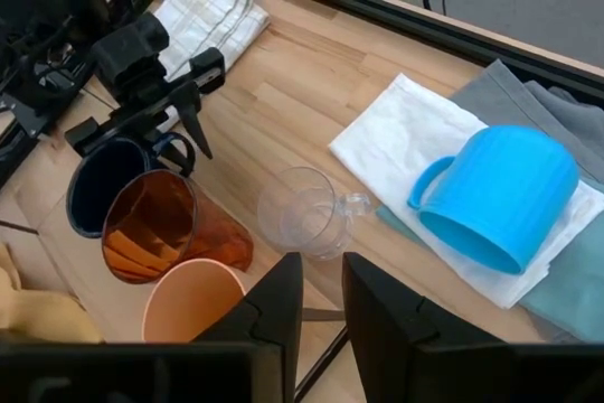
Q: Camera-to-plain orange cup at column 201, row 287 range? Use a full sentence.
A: The plain orange cup at column 201, row 287 appears at a camera distance of 247 mm.
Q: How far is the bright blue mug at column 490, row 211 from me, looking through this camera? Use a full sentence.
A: Looking through the camera, the bright blue mug at column 490, row 211 is about 240 mm away.
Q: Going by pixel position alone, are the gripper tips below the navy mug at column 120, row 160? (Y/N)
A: Y.
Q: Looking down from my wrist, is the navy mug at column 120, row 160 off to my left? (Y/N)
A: Y
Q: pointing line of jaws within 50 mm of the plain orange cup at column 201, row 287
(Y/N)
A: N
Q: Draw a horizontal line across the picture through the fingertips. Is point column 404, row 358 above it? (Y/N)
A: N.
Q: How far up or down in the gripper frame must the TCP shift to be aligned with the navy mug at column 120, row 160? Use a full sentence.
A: The TCP, moving up or down in the end effector's frame to center on the navy mug at column 120, row 160, needs to go 29 mm down.
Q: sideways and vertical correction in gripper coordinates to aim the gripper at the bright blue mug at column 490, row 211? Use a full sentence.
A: The alignment correction needed for the bright blue mug at column 490, row 211 in the gripper's frame is 121 mm right and 33 mm down.
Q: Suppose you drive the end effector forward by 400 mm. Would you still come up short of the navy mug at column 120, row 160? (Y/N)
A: N
